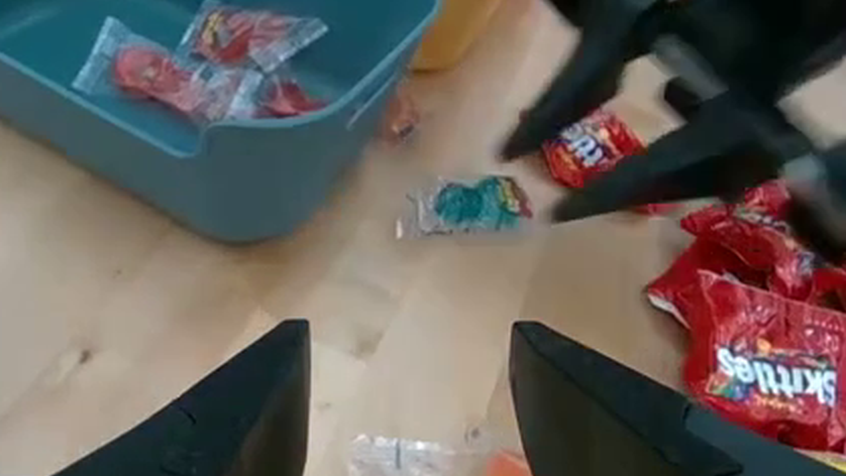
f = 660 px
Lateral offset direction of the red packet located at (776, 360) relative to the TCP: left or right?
The red packet located at (776, 360)? right.
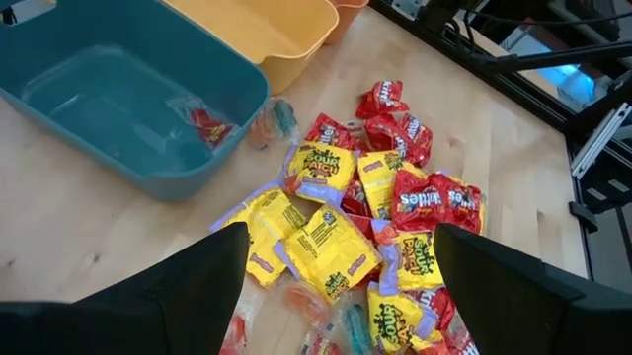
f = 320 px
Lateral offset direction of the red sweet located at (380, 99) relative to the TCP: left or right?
The red sweet located at (380, 99)? right.
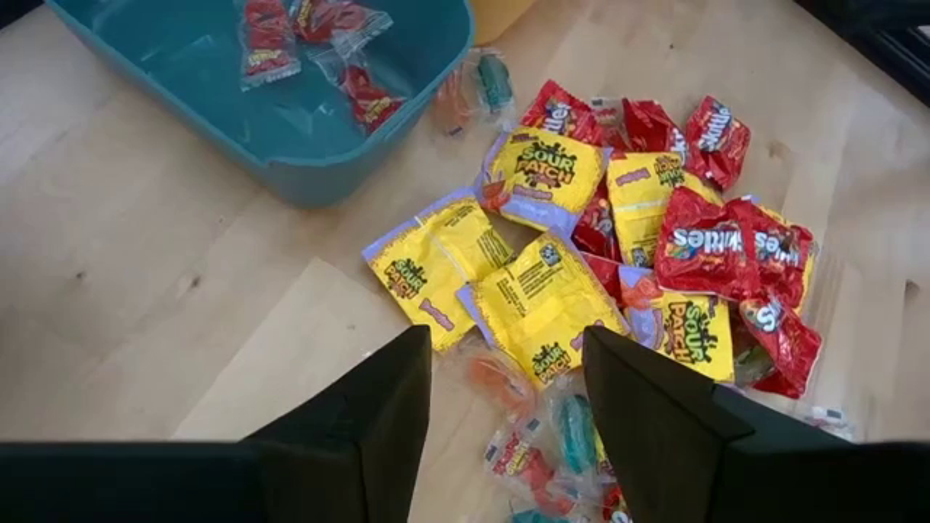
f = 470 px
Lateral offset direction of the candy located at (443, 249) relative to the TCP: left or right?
The candy located at (443, 249)? left.
